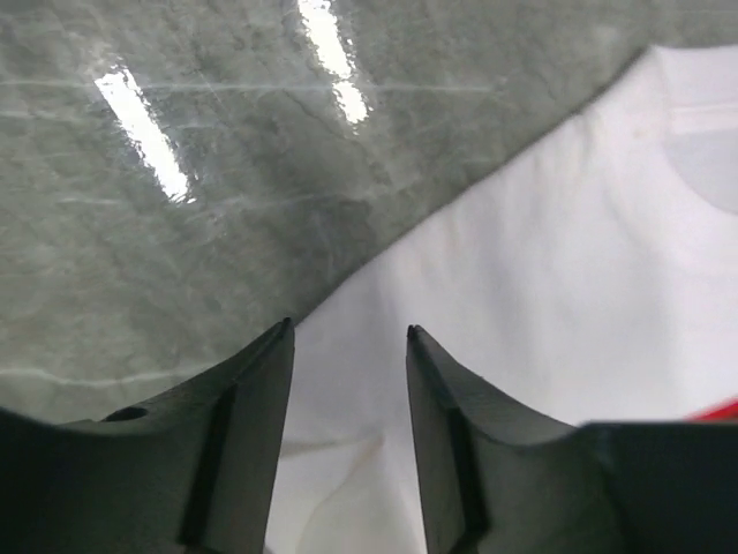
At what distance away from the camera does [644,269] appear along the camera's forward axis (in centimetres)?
19.1

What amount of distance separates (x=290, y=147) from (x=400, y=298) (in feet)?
0.230

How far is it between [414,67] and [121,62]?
0.299 feet

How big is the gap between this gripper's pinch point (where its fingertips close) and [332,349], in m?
0.035

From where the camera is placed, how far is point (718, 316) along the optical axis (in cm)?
20.7

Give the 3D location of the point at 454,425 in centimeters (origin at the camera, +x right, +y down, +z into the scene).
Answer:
(1.4, 2.3, 7.2)

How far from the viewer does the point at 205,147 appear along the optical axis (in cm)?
14.7

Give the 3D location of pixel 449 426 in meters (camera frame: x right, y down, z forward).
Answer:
(0.014, 0.024, 0.075)

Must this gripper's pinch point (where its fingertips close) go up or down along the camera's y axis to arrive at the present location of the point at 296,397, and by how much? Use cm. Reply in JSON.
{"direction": "down", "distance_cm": 3.1}

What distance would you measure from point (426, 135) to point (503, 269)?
2.43 inches

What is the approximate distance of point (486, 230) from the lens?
17.3 centimetres

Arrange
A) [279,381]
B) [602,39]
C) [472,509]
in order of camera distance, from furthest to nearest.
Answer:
[602,39] > [279,381] > [472,509]

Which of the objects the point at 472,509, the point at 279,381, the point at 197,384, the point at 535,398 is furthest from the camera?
the point at 535,398

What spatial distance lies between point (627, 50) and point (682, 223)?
2.96 inches

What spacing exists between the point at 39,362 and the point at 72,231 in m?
0.054

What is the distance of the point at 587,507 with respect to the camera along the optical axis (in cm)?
3.6

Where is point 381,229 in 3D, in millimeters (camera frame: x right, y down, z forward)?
(5, -19, 167)

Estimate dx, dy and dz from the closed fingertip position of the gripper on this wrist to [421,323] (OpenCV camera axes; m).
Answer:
(0.028, 0.000, 0.034)

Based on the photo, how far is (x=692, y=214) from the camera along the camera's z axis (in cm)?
18.5

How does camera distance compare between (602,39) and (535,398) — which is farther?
(535,398)

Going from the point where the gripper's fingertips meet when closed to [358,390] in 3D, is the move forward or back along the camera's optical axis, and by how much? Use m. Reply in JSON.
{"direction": "forward", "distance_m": 0.041}

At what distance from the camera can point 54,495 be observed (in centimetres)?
4.3

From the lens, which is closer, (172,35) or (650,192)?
(172,35)

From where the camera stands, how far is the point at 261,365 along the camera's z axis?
0.106m

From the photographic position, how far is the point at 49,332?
6.34 inches

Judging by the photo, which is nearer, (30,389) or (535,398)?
(30,389)

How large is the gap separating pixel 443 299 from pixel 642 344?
10.2 cm
